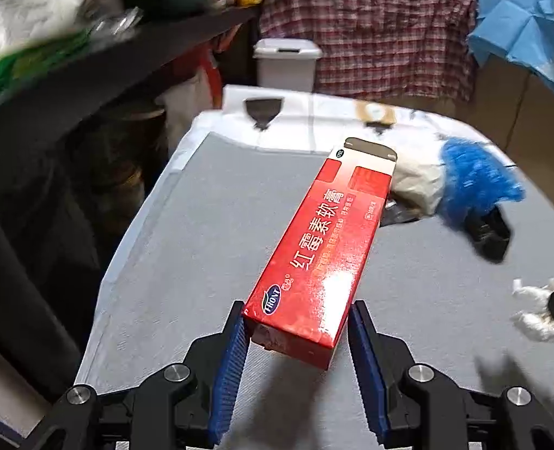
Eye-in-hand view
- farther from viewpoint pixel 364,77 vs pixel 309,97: pixel 364,77
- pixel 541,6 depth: 516 millimeters
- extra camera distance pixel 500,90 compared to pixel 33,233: 534 millimeters
